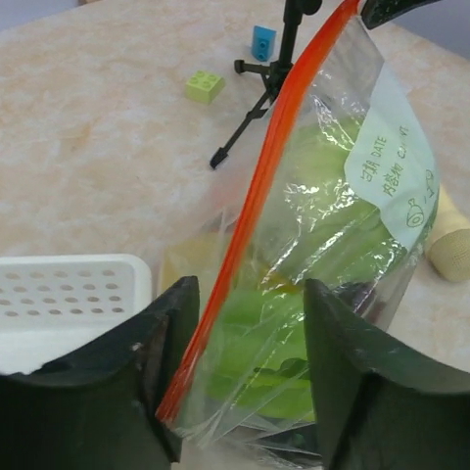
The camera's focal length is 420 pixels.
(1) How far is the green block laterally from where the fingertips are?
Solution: 51mm to the left
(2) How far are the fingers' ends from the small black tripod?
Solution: approximately 354mm
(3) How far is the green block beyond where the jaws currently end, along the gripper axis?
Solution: approximately 375mm
